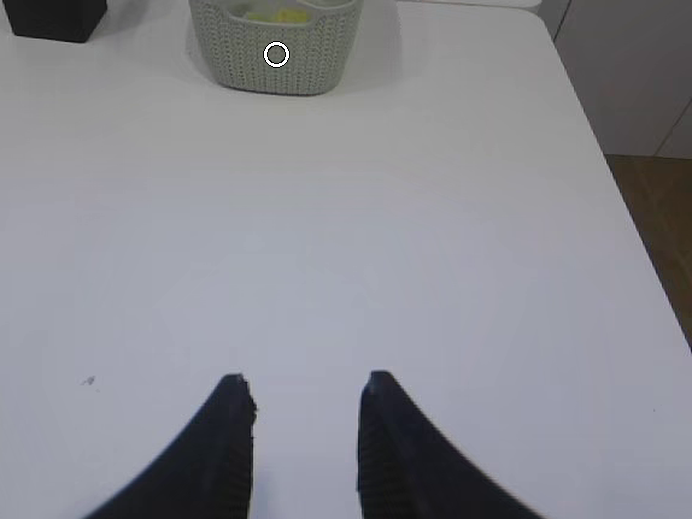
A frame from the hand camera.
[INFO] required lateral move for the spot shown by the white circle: Left
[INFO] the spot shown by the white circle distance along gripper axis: 17.4 in
